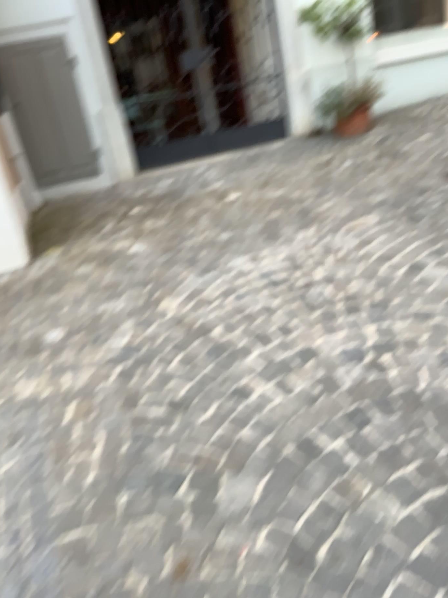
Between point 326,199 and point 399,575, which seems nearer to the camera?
point 399,575

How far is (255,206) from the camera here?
13.2 feet

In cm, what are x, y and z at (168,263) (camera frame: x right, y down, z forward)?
(-35, -23, 329)

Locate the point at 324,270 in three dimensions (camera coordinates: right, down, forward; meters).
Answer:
(0.55, -0.16, 2.88)

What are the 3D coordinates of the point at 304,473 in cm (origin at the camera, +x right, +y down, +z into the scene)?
(26, 56, 170)

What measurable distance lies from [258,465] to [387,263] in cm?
150

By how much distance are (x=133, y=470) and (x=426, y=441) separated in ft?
3.20

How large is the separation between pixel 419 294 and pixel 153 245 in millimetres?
1827

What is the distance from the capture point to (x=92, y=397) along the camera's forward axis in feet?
7.22

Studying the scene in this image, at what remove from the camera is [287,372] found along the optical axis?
217 cm

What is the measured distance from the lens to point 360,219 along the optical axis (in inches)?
135

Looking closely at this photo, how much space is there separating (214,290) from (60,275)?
3.71 feet

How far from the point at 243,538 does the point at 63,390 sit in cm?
110

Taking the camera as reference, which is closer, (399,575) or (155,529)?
(399,575)

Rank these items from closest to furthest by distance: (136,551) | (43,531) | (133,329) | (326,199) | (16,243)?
(136,551), (43,531), (133,329), (16,243), (326,199)

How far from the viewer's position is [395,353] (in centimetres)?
213

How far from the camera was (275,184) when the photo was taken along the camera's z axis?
446 cm

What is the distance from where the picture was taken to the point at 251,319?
2.56m

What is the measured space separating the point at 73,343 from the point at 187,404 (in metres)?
0.81

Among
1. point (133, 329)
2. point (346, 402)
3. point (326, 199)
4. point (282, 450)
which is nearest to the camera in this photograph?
point (282, 450)

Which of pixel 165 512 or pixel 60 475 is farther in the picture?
pixel 60 475

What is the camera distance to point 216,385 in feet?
7.14

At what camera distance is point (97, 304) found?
2.93 metres
